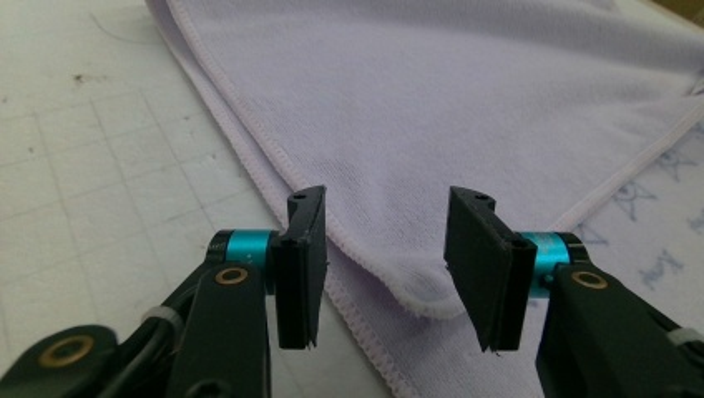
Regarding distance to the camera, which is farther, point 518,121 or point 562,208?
point 518,121

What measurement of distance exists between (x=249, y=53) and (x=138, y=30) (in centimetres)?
5.8

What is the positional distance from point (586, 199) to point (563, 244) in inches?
4.44

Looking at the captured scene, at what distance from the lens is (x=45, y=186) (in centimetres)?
12.3

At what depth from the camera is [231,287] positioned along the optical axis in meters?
0.066

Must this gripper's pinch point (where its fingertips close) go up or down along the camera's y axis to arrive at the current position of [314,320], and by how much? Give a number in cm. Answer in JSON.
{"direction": "down", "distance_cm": 1.9}

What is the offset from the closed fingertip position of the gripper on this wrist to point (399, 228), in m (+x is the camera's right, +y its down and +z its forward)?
(0.006, 0.004, 0.013)

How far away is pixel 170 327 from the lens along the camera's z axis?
60mm

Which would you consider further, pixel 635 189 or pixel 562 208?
pixel 635 189

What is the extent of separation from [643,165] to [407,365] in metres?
0.182

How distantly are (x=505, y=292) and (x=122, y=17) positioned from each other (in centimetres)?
22.5

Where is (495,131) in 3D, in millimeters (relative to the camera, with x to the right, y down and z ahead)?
(72, -33, 179)

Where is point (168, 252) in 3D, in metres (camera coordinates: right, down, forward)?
(-0.060, 0.018, 0.117)

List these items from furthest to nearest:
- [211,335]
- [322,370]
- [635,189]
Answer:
[635,189] > [322,370] > [211,335]

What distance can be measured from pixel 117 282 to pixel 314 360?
65 millimetres

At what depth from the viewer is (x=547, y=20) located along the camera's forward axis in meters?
0.237

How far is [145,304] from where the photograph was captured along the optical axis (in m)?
0.106

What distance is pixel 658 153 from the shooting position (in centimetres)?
20.7

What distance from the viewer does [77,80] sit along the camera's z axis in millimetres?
156

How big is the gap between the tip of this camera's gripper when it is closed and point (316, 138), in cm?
6.1

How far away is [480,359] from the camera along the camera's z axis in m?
0.116

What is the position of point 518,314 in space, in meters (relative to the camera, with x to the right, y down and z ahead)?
(0.032, 0.023, 0.069)

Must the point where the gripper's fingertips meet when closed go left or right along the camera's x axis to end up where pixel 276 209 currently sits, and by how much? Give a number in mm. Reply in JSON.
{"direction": "left", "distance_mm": 38}

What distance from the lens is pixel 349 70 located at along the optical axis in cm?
18.9

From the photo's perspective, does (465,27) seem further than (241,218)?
Yes

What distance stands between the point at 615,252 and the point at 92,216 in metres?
0.206

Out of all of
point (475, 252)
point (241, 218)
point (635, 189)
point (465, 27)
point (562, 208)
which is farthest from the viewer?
point (465, 27)
